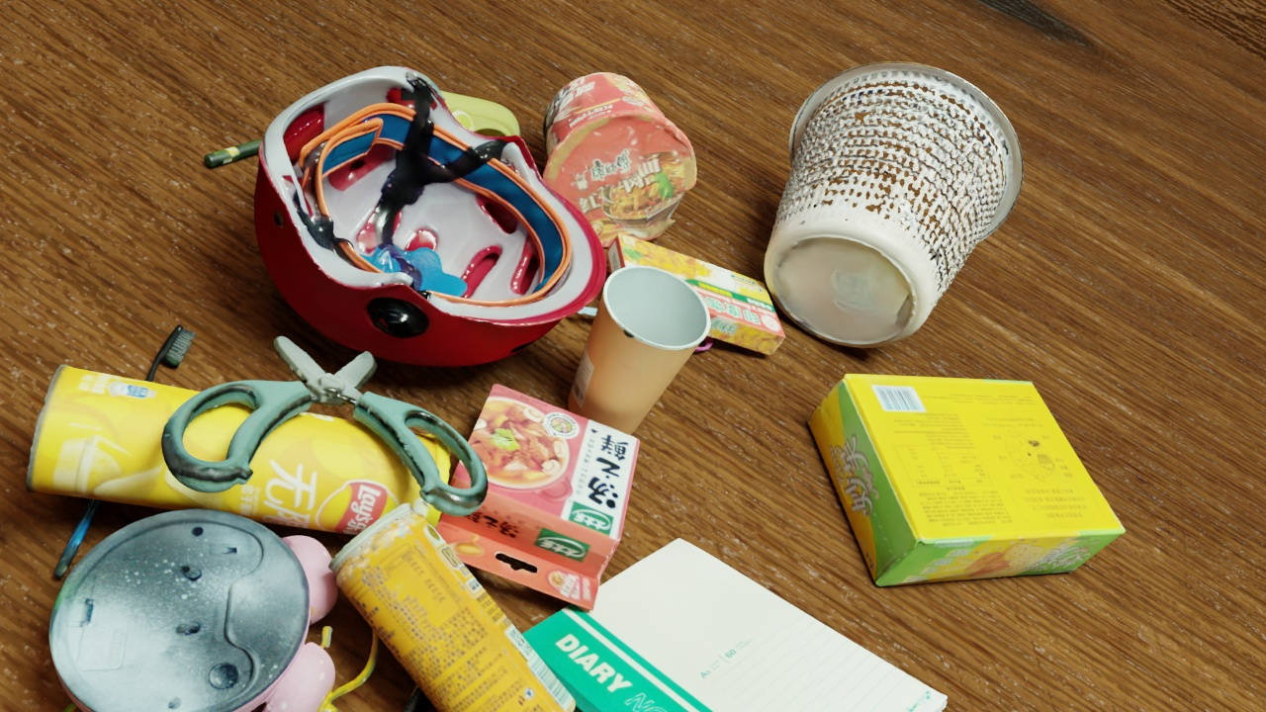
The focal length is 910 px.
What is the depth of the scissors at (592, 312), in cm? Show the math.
Edge pixels: (578, 312), (711, 347)
Real size across the line of sight ≈ 11.8 cm
Size in pixels = sqrt((711 - 578)^2 + (347 - 312)^2) = 138 px
Distance from the camera = focal length * real size / size in pixels = 910 * 11.8 / 138 = 77.8 cm
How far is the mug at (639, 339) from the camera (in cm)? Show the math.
Edge pixels: (668, 272), (609, 426)
Real size across the line of sight ≈ 12.0 cm
Size in pixels = sqrt((668 - 609)^2 + (426 - 272)^2) = 165 px
Distance from the camera = focal length * real size / size in pixels = 910 * 12.0 / 165 = 66.2 cm
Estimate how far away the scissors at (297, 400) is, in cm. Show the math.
Edge pixels: (161, 436), (485, 467)
Real size across the line of sight ≈ 17.7 cm
Size in pixels = sqrt((485 - 161)^2 + (467 - 436)^2) = 325 px
Distance from the camera = focal length * real size / size in pixels = 910 * 17.7 / 325 = 49.6 cm
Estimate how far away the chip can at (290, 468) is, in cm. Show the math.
Edge pixels: (34, 428), (416, 481)
Real size across the line of sight ≈ 22.3 cm
Size in pixels = sqrt((416 - 34)^2 + (481 - 428)^2) = 386 px
Distance from the camera = focal length * real size / size in pixels = 910 * 22.3 / 386 = 52.6 cm
